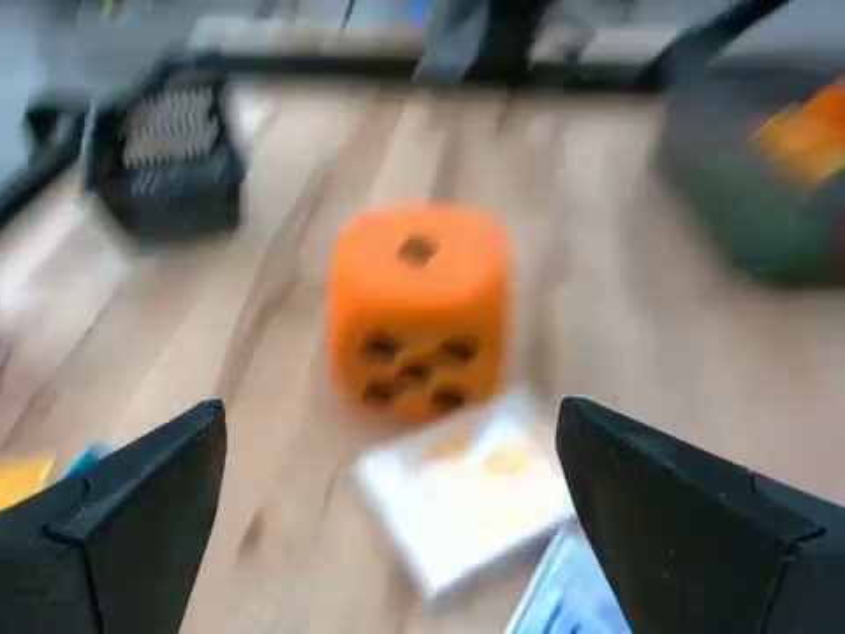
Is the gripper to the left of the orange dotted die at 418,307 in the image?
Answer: yes
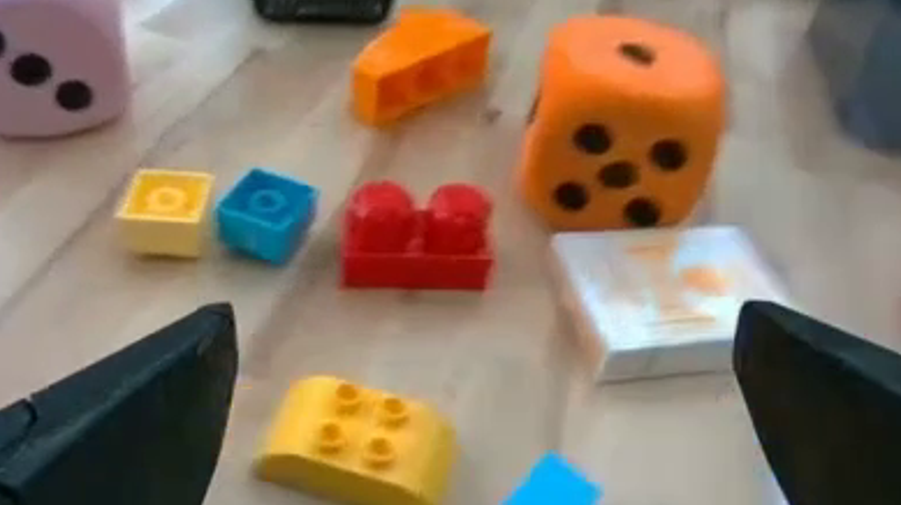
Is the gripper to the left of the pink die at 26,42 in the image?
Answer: no
